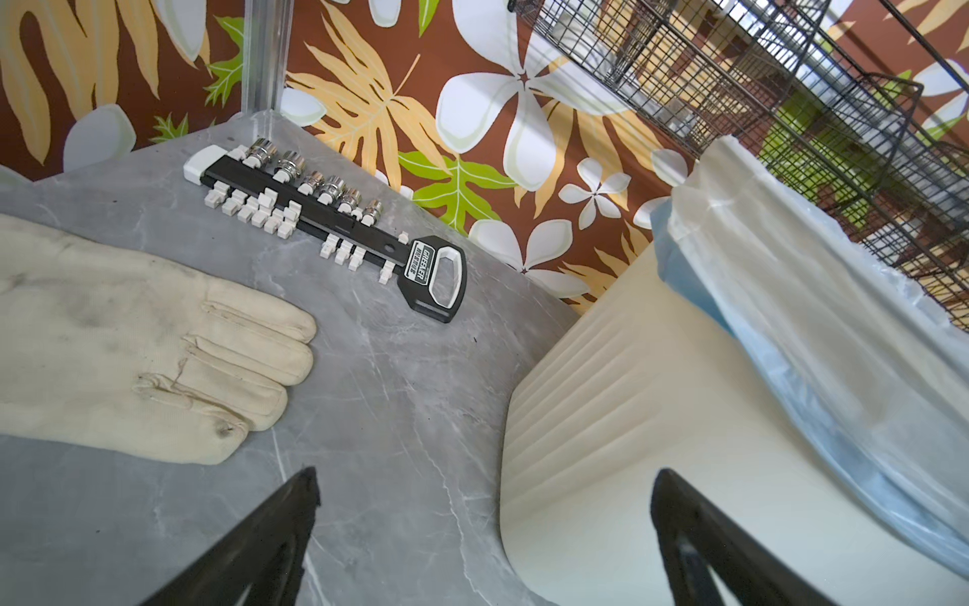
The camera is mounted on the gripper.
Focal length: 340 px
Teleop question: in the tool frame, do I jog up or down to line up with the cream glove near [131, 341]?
Move the gripper down.
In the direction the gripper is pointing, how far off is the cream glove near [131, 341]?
139 mm more.
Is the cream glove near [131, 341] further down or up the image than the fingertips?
In the image, the cream glove near [131, 341] appears further up.
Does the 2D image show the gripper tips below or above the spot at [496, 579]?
In the 2D image, the gripper tips are above the spot at [496, 579].
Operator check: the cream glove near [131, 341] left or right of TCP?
Left, as far as I can tell.
